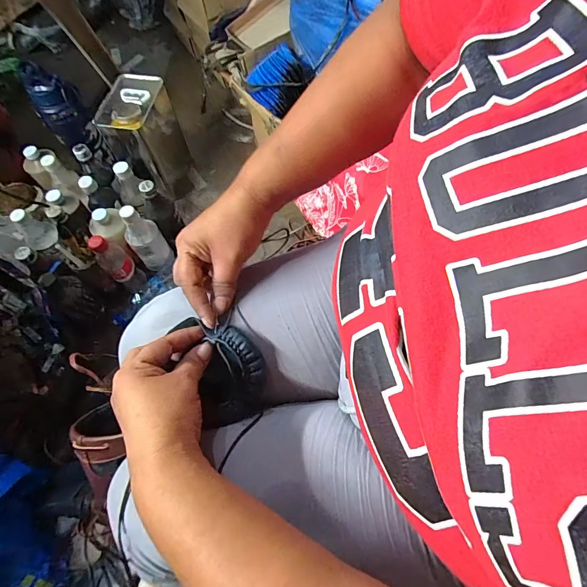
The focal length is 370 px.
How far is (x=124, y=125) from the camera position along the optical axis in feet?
2.468

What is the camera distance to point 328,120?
308 millimetres

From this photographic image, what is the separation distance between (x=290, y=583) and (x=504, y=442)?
131 mm

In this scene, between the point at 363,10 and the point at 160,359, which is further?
the point at 363,10

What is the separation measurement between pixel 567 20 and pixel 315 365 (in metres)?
0.278

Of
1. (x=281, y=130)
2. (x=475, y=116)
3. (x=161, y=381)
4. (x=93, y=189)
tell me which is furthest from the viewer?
(x=93, y=189)

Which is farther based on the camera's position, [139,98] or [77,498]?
[139,98]

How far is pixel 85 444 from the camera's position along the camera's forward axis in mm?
349

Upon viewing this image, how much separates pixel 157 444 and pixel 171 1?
4.017ft

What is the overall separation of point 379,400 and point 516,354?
98 mm

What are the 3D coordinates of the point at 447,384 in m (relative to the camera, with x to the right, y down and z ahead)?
(0.066, 0.039, 0.160)

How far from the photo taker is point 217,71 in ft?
3.105

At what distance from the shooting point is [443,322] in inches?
6.56

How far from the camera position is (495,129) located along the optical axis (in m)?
0.152

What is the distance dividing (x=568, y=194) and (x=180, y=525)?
24.9cm

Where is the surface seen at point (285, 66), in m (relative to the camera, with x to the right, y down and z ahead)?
(-0.016, -0.458, 0.752)

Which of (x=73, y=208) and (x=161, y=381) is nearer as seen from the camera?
(x=161, y=381)

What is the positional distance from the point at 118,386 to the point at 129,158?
0.780 meters

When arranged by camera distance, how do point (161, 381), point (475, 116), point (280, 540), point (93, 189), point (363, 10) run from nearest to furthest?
point (475, 116), point (280, 540), point (161, 381), point (363, 10), point (93, 189)

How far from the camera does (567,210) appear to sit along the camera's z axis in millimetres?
138

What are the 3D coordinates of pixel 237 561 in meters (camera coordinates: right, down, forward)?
(-0.029, 0.141, 0.196)

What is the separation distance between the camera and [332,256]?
361 millimetres

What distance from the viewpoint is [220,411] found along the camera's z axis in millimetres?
346
